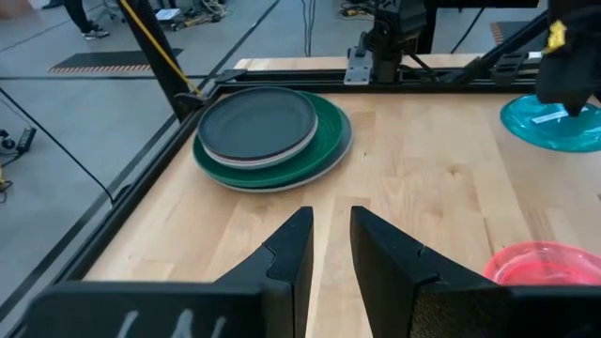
In the gripper's forward direction, the gap from the tips to the dark grey-black plate at x=258, y=124 measures 43 cm.
The arm's lateral step to align the jaws with the dark grey-black plate at x=258, y=124 is 9 cm left.
In the pointing direction, the distance still to close between the jaws and the large dark green plate at x=323, y=154 is 36 cm.
